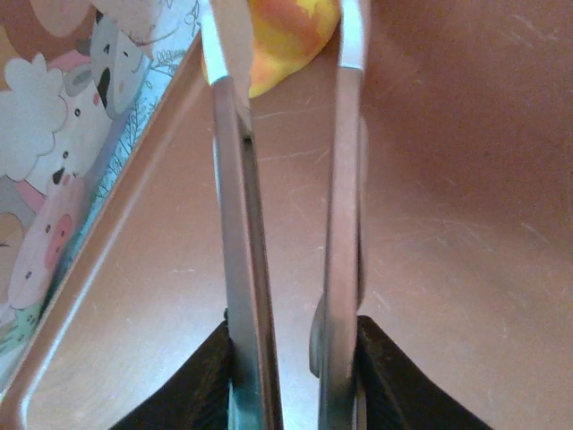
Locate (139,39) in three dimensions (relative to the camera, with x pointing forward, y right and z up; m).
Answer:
(0.203, -0.087, 0.105)

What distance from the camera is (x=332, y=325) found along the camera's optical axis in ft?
0.267

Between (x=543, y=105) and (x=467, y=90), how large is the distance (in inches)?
1.33

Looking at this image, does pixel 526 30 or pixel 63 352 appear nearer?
pixel 526 30

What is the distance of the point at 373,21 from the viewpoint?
17.4cm

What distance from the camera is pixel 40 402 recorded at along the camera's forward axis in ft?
0.666

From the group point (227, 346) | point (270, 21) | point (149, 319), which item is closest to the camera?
point (227, 346)

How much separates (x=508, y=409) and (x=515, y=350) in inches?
1.08

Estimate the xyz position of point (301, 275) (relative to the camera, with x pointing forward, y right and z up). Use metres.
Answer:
(0.177, 0.007, -0.029)

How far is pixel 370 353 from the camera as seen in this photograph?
72 mm

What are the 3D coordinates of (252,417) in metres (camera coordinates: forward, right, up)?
(0.077, -0.008, -0.044)

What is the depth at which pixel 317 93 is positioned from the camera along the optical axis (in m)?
0.178

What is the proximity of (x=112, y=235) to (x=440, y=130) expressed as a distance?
182 mm

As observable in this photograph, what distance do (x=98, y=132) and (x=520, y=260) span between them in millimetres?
210

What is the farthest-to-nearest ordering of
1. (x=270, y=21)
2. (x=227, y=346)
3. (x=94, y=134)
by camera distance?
(x=94, y=134) > (x=270, y=21) > (x=227, y=346)

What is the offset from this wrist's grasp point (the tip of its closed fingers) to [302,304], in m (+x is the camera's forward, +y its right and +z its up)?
(0.081, 0.005, -0.011)

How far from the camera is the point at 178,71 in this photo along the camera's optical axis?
187mm

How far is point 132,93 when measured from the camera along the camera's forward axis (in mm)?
192

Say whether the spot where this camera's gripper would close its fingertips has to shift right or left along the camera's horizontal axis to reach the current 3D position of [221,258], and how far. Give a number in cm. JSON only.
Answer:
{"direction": "left", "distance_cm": 3.7}

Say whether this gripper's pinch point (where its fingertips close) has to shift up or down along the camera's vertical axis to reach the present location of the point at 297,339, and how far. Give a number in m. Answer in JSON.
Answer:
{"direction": "down", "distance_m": 0.029}

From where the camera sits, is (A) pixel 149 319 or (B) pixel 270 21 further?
(A) pixel 149 319

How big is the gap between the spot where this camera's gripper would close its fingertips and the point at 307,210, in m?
0.089

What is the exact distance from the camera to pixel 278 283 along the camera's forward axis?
0.179m

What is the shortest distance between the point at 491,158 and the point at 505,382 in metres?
0.104

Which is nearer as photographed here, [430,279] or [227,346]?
[227,346]

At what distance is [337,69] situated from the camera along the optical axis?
176mm

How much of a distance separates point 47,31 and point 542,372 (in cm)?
24.5
